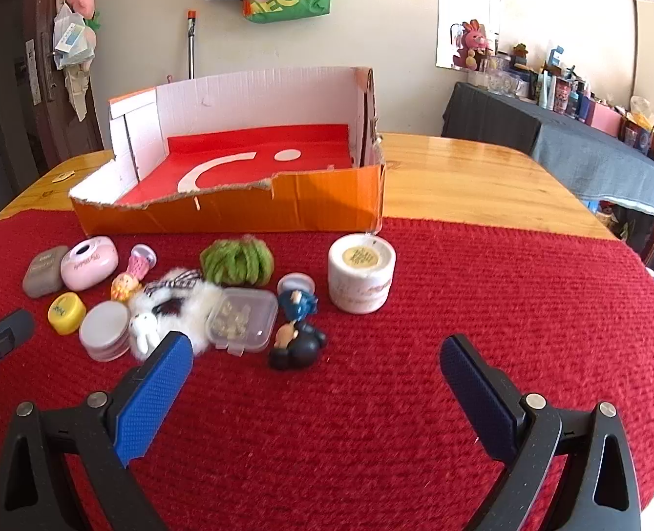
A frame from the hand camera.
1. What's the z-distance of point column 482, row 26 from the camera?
0.817 meters
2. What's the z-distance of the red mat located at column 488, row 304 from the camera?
0.162 meters
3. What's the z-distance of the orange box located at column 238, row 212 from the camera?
0.207 meters
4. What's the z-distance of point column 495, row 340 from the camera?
0.143 meters
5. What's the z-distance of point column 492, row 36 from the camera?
0.840 meters
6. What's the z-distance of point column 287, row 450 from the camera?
0.106 meters
